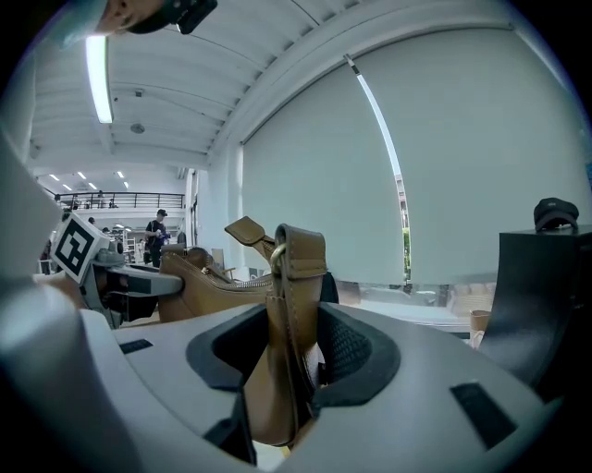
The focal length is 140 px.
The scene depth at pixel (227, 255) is 1.73 m.
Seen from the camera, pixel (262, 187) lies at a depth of 1.46 m.
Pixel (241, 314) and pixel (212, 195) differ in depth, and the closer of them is pixel (241, 314).
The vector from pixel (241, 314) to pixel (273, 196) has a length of 1.34 m.
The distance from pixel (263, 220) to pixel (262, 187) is 0.36 m.
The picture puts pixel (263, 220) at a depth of 1.46 m.
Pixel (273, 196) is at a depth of 1.34 m.
